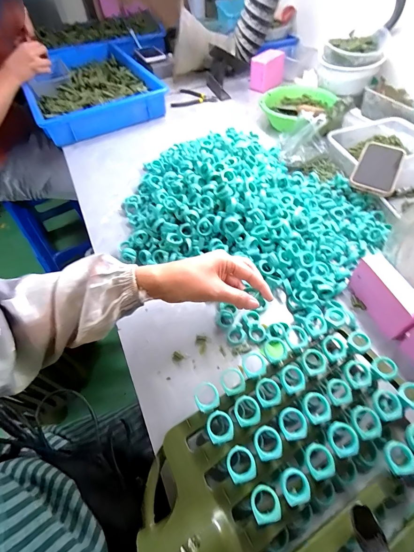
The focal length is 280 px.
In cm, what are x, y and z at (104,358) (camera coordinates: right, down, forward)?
(-42.2, 34.2, 115.9)

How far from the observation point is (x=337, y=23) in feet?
3.414

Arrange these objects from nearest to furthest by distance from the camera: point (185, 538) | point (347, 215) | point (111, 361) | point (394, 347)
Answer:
point (185, 538) < point (394, 347) < point (347, 215) < point (111, 361)

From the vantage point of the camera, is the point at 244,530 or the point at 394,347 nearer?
the point at 244,530

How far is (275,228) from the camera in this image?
47.9 cm

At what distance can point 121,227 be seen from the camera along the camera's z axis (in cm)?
58.6

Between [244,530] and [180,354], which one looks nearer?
[244,530]

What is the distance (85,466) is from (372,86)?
3.541 feet

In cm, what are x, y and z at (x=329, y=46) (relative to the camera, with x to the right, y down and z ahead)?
(32.3, -60.3, 73.8)

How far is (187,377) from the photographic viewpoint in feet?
1.289

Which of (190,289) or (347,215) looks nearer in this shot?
(190,289)

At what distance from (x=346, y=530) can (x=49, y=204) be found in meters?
1.734

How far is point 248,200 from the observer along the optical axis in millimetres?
483

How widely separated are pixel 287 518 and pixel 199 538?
85 millimetres

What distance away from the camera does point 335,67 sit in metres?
0.751

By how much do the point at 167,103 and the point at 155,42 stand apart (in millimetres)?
449

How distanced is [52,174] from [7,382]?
0.880 m

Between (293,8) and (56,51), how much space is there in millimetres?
882

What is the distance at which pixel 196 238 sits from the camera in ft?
1.627

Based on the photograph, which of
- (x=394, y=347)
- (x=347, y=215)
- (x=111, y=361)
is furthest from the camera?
(x=111, y=361)

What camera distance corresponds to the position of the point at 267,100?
2.573 feet

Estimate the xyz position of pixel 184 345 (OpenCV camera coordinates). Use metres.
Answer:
(-0.034, 0.104, 0.418)

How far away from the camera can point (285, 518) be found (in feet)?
0.868
